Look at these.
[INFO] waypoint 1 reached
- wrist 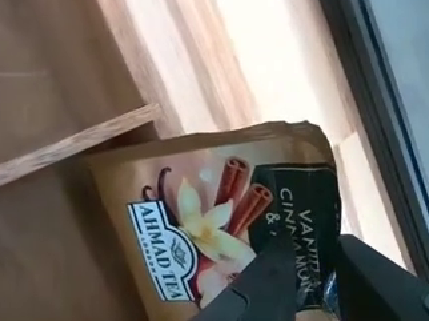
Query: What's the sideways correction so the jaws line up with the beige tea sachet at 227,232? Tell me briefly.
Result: Roughly 23 mm left.
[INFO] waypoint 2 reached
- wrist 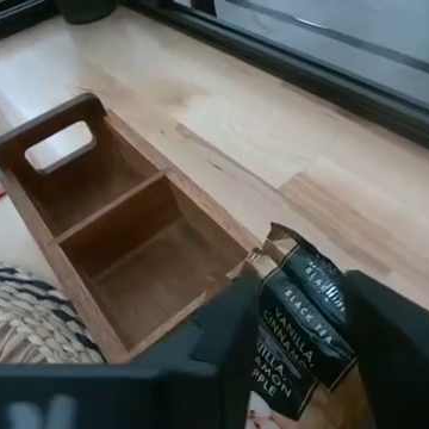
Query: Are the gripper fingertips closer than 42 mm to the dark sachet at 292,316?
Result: Yes
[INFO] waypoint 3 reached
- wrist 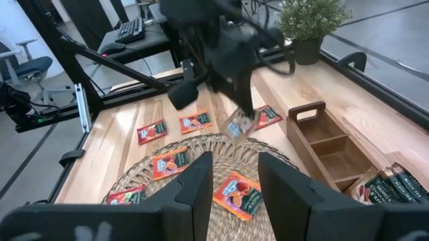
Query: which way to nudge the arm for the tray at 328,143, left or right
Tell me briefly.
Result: My answer: right.
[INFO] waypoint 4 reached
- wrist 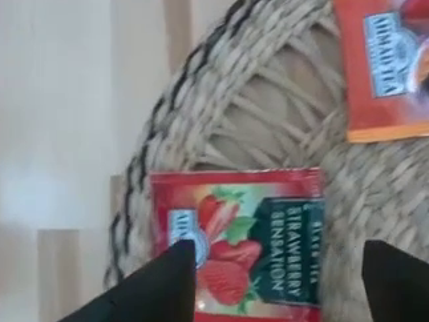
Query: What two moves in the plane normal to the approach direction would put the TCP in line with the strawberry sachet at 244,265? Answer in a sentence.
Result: 8 mm left and 38 mm down should do it.
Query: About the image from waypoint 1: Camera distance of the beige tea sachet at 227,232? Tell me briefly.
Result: About 111 mm.
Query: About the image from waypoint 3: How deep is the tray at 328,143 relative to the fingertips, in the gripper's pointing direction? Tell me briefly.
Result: The tray at 328,143: 225 mm.
